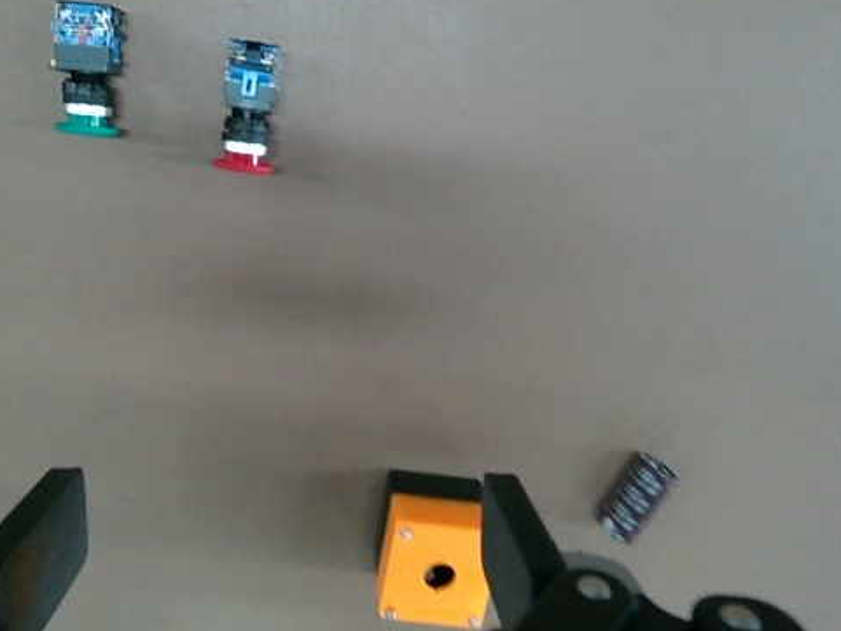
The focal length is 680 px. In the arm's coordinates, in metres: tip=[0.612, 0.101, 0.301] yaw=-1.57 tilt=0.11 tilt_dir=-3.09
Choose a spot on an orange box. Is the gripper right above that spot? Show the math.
Orange box: pixel (429, 568)
Spot straight below the gripper: (311, 233)
Gap right in the picture ≈ 0.078 m
Gap up in the picture ≈ -0.227 m
Picture right, in the arm's axes = (cos(yaw), sin(yaw)) = (cos(-1.57), sin(-1.57)) = (0.001, -1.000)
Picture up, in the arm's axes = (-sin(yaw), cos(yaw)) = (1.000, 0.001)
Move = gap right × picture right + gap up × picture up = 0.078 × (0.001, -1.000) + (-0.227) × (1.000, 0.001) = (-0.227, -0.078) m
Goal = tip + move = (0.612, 0.101) + (-0.227, -0.078) = (0.385, 0.023) m
Length of the move = √((-0.227)² + (-0.078)²) = 0.240 m
Lined up (within 0.02 m)? 0.240 ≥ 0.02, so no
